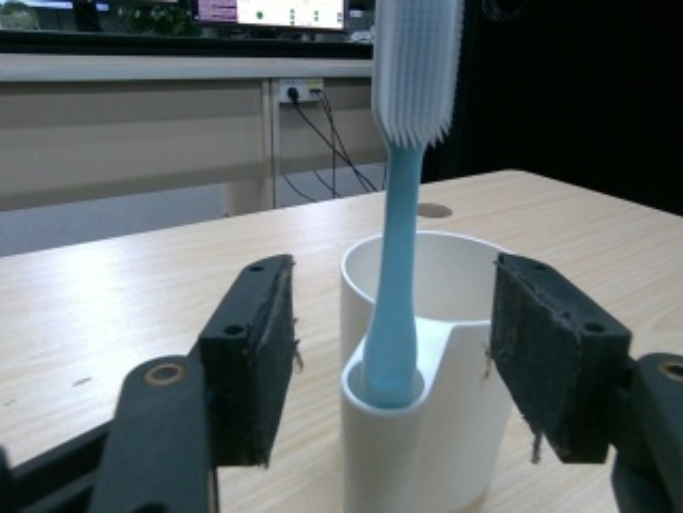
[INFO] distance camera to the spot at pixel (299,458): 21 cm
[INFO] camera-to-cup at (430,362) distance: 12 cm
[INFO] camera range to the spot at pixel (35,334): 29 cm
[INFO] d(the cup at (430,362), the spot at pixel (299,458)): 12 cm
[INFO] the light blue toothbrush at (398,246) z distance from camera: 9 cm
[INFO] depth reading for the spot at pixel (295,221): 48 cm
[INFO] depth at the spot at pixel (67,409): 24 cm
